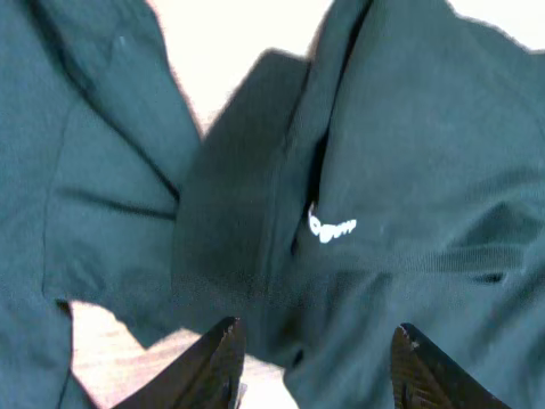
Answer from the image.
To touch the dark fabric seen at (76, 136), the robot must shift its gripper 14.2 centimeters to the left, 1.5 centimeters up and 14.0 centimeters forward.
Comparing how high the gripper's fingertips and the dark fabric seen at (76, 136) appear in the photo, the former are lower.
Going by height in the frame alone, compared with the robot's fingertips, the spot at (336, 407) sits lower.
